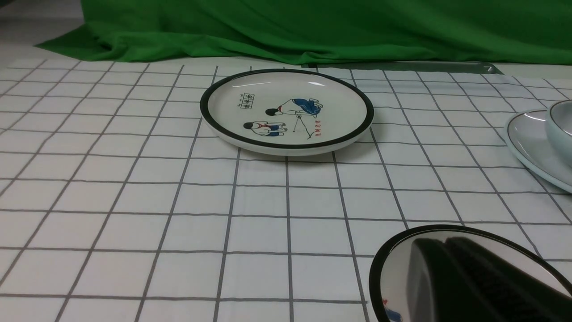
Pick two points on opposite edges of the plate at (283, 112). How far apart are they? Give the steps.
True span ≈ 18.3 cm
Opposite edges: (200, 108), (372, 116)
Apparent span = √((372 − 200)² + (116 − 108)²) = 172 px
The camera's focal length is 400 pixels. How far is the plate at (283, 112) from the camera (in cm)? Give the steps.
Depth = focal length × true span / apparent span = 400 × 18.3 / 172 = 42.6 cm
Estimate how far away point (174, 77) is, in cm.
54.1
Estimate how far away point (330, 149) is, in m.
0.38
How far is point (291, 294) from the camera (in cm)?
26.9
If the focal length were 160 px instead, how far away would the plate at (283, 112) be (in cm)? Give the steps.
Depth = focal length × true span / apparent span = 160 × 18.3 / 172 = 17.0 cm
